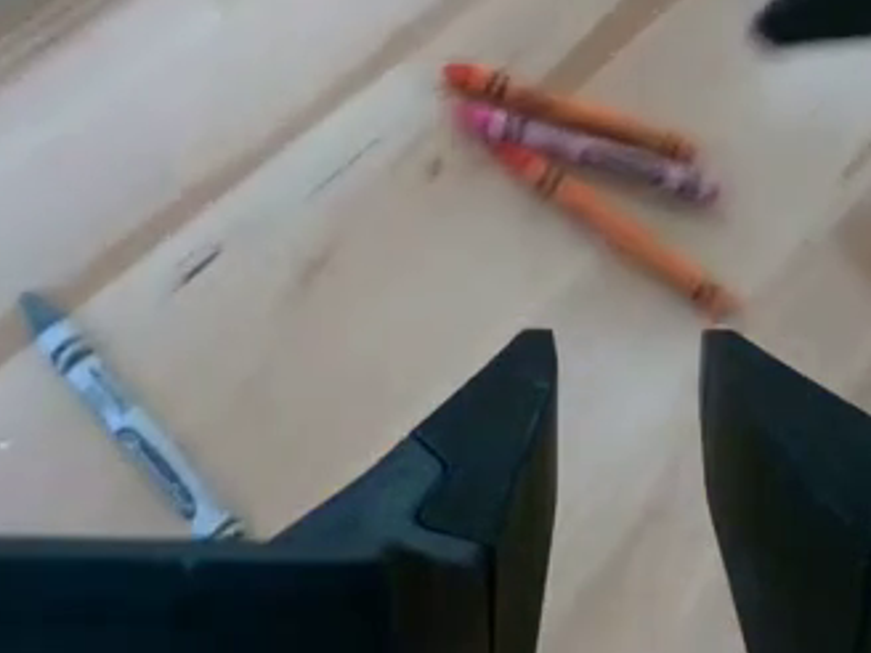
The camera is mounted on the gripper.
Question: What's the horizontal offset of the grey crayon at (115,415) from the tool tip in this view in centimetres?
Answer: 12.4 to the left

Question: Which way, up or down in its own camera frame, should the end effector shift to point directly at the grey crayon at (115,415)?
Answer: down

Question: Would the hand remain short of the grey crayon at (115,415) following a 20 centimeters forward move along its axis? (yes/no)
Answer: no

